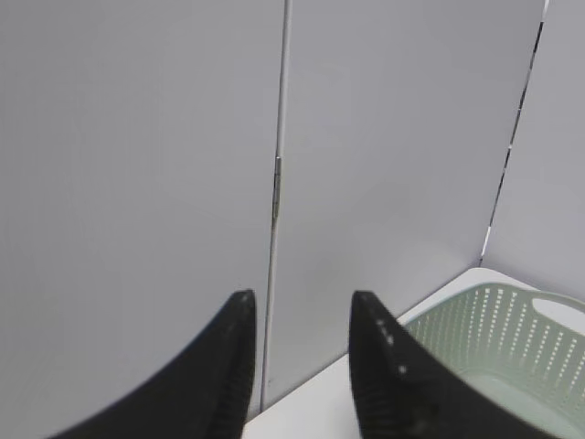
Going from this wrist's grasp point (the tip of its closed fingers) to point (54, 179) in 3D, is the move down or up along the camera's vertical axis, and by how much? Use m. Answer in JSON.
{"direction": "up", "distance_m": 0.046}

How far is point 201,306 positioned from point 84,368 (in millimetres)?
75

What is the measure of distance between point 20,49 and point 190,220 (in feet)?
0.396

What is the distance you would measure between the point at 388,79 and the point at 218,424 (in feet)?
1.061

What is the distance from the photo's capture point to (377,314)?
0.101 metres

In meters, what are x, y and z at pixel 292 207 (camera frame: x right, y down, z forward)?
(0.000, 0.003, 0.326)

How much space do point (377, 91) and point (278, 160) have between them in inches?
4.23

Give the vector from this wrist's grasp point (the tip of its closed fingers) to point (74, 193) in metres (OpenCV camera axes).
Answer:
(-0.105, -0.040, 0.093)

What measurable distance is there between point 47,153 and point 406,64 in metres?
0.273

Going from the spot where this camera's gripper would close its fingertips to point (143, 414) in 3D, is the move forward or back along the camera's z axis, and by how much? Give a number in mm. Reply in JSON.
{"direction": "back", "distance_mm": 54}

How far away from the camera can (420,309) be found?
53.4cm

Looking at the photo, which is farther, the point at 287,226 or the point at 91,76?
the point at 287,226

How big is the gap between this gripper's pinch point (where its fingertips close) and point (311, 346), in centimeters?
30.7

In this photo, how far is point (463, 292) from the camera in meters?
0.395

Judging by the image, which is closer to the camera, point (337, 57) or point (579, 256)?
point (337, 57)

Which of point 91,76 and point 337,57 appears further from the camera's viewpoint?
point 337,57

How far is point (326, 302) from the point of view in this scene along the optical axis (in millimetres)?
404

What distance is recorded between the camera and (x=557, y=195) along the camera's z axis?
53.7cm

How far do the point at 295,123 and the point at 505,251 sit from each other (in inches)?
16.83

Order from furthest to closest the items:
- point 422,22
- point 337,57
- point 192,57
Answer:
1. point 422,22
2. point 337,57
3. point 192,57

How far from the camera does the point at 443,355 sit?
40.2 cm

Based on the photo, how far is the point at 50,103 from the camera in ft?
0.640

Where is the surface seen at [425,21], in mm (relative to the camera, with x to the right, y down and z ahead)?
(106, -145, 363)

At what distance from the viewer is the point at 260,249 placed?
0.317 meters

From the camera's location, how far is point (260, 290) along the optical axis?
0.332 m

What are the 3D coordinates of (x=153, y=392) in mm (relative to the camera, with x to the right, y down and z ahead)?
(-22, 30, 72)

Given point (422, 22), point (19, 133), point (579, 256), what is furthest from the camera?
point (579, 256)
